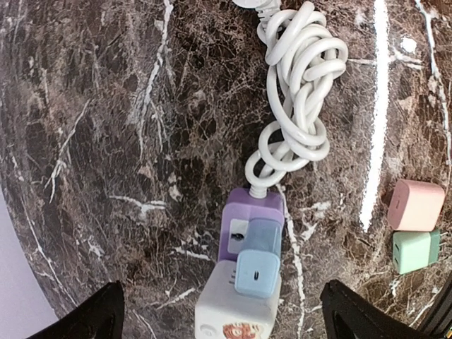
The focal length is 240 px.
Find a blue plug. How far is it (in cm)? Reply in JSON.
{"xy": [259, 256], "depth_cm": 14.3}
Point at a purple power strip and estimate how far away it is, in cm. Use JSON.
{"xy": [242, 207], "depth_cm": 18.2}
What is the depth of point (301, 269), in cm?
22.2
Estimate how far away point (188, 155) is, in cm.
21.3
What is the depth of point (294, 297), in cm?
23.5
